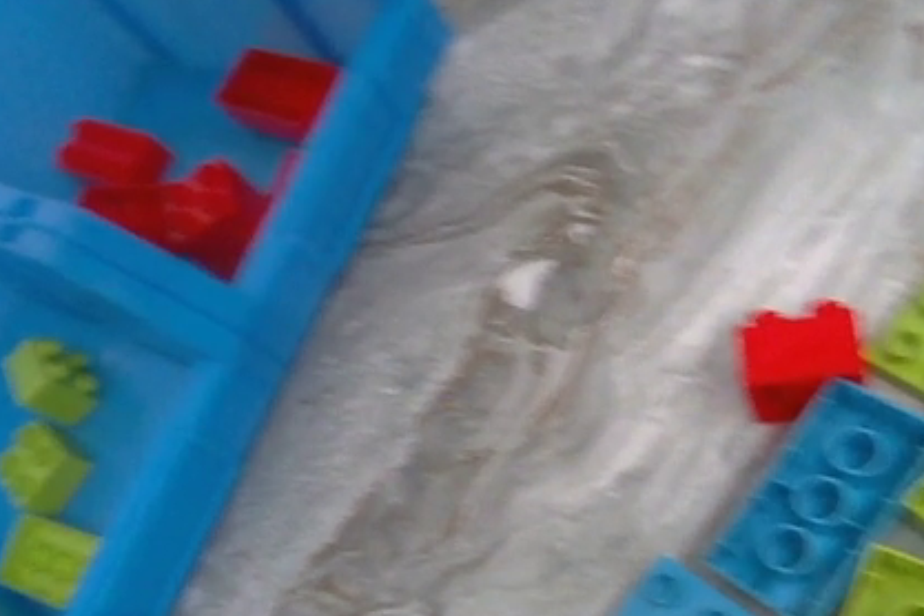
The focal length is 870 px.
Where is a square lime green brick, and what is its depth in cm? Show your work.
Position in the image: (47, 555)
Endpoints: (29, 597), (61, 524)
Size in the image = √((61 - 29)² + (597 - 524)²) = 80 px
Physical size ≈ 3.3 cm
Distance from the camera = focal length × physical size / size in the image = 870 × 3.3 / 80 = 35.9 cm
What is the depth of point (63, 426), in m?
0.416
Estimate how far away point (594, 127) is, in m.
0.334
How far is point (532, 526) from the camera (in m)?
0.289
